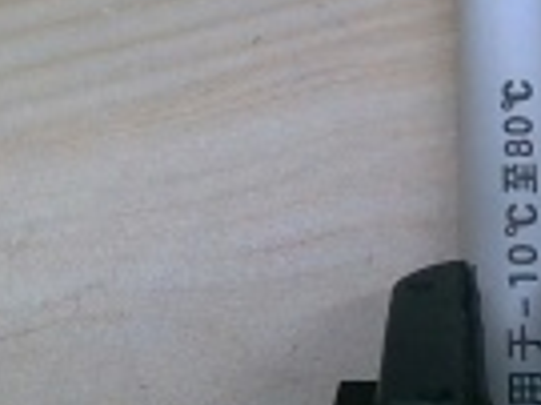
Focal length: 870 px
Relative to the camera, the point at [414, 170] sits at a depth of 127 mm.
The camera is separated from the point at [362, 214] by 125 mm.
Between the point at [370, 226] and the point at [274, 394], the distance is 28 mm.
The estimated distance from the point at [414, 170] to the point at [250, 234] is 25 mm.
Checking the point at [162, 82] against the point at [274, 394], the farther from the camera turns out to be the point at [162, 82].
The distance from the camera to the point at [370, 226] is 124 mm.
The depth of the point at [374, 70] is 136 mm.
